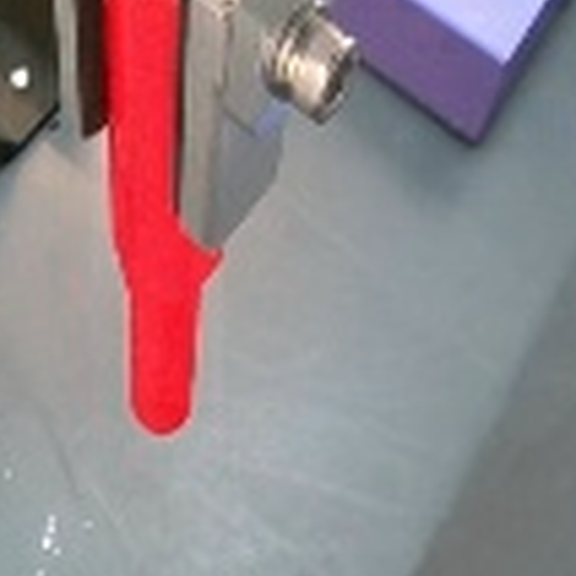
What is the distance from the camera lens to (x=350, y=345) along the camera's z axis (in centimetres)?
45.6

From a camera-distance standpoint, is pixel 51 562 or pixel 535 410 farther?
pixel 535 410

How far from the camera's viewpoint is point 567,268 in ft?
1.636

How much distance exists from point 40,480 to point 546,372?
0.251 meters

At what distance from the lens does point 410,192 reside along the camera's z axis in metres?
0.505

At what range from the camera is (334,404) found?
43.9 cm

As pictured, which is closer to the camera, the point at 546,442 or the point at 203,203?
the point at 203,203

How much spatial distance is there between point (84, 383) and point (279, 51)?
1.087 ft

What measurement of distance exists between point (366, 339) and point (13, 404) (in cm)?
18.4

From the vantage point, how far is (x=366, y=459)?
0.430 metres

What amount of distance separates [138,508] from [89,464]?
29 millimetres

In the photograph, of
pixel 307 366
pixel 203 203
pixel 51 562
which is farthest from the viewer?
pixel 307 366

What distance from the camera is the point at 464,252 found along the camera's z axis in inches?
19.43

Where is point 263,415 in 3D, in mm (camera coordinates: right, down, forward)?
(-13, 48, 430)

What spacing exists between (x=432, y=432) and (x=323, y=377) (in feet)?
0.185

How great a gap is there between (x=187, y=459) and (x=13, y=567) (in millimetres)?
92

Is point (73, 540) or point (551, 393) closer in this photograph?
point (73, 540)

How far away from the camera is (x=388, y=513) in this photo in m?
0.420

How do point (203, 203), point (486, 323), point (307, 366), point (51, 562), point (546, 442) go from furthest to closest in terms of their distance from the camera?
point (486, 323) > point (307, 366) > point (546, 442) > point (51, 562) > point (203, 203)

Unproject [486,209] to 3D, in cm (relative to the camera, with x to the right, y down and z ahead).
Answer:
(10.9, -3.3, 50.9)

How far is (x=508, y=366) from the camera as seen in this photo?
46.6cm

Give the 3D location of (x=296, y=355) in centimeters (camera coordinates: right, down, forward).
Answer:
(0.3, 2.7, 44.7)

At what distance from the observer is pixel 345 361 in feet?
1.480
